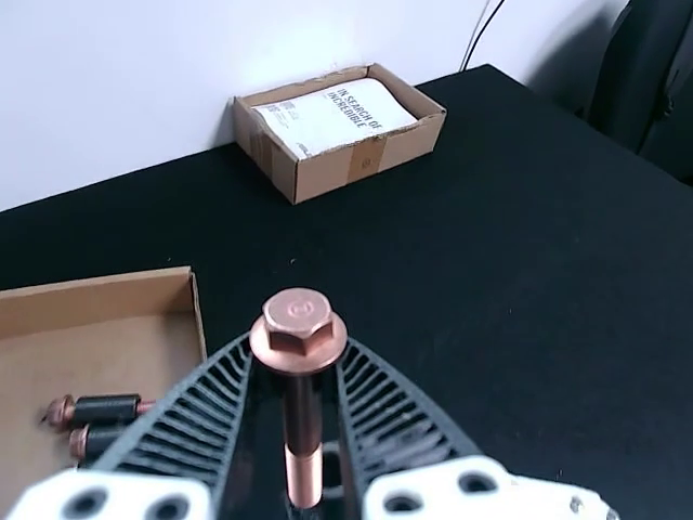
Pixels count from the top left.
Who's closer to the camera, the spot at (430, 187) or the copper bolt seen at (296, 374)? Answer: The copper bolt seen at (296, 374), it seems.
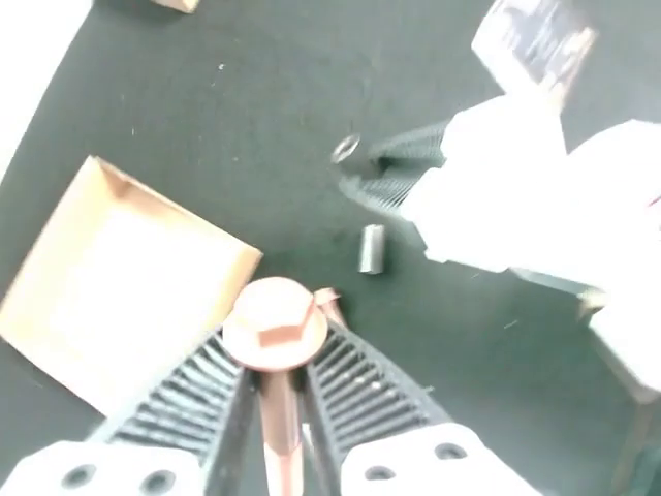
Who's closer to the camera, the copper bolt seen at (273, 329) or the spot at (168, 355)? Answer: The copper bolt seen at (273, 329), it seems.
